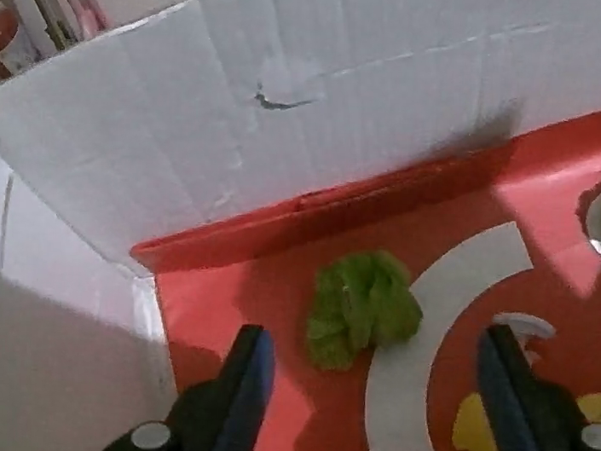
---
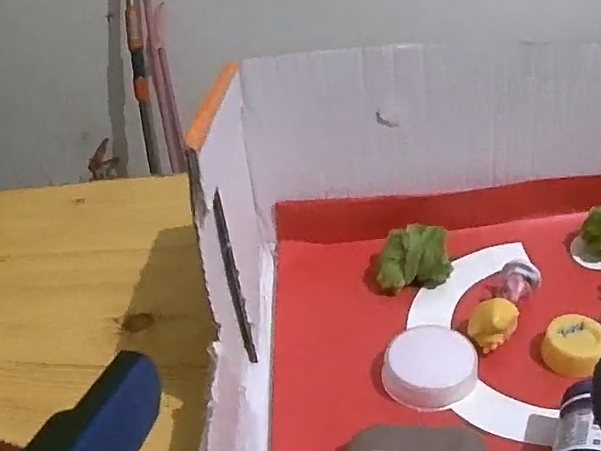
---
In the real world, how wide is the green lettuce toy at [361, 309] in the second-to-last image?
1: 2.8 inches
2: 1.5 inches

2

